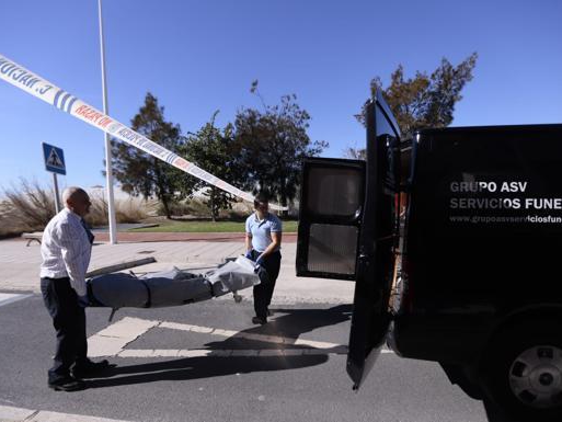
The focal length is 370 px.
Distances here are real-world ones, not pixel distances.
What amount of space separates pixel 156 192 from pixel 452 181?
24431 mm

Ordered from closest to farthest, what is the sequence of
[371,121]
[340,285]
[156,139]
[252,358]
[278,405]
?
[371,121]
[278,405]
[252,358]
[340,285]
[156,139]

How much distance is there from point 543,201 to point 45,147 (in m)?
9.07

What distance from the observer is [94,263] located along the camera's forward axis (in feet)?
29.4

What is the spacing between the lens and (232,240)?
12.8m

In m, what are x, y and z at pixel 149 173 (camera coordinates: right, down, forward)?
(-8.75, -2.48, 24.48)

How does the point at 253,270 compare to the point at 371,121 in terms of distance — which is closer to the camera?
the point at 371,121

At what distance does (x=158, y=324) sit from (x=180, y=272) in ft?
3.60

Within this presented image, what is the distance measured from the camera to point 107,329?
483 centimetres

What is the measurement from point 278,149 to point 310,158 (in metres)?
22.1

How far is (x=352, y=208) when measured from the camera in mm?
3216

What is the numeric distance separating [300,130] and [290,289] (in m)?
19.6

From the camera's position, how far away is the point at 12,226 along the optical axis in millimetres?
16303

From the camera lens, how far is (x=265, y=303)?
4.90 meters

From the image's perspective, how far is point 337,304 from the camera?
5949mm

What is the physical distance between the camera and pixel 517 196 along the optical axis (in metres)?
2.61

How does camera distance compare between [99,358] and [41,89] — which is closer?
[99,358]

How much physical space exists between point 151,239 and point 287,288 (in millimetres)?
8563

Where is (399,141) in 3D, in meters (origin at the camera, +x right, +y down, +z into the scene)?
(1.06, -0.62, 3.27)

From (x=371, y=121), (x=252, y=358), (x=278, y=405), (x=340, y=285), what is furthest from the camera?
(x=340, y=285)

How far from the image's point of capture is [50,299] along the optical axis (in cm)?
330

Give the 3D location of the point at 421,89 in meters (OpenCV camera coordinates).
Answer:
(7.71, -6.68, 20.01)

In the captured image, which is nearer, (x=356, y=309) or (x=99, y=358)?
(x=356, y=309)
